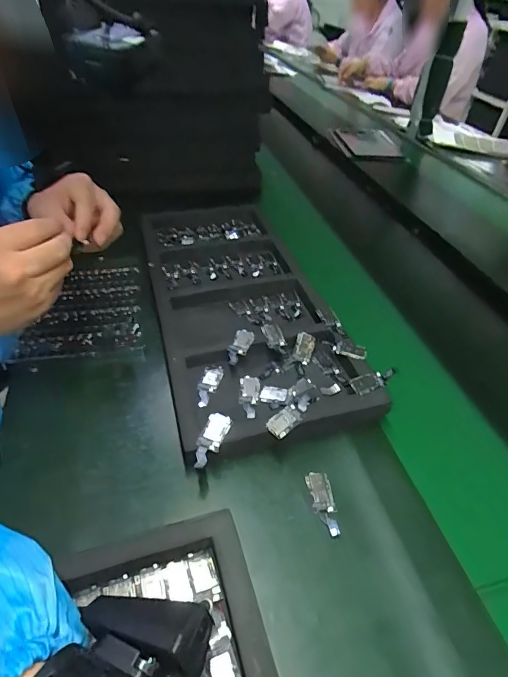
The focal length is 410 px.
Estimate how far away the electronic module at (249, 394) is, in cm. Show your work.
Endpoints: (249, 375), (249, 419)
True span ≈ 4.9 cm
Span in pixels = 419 − 375 = 44 px
Distance = focal length × true span / span in pixels = 410 × 4.9 / 44 = 45.7 cm
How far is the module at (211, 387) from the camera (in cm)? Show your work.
Endpoints: (218, 366), (200, 407)
True span ≈ 5.2 cm
Span in pixels = √((218 − 200)² + (407 − 366)²) = 45 px
Distance = focal length × true span / span in pixels = 410 × 5.2 / 45 = 47.4 cm
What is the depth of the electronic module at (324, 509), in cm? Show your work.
Endpoints: (314, 472), (333, 538)
True span ≈ 6.4 cm
Span in pixels = √((333 − 314)² + (538 − 472)²) = 69 px
Distance = focal length × true span / span in pixels = 410 × 6.4 / 69 = 38.0 cm
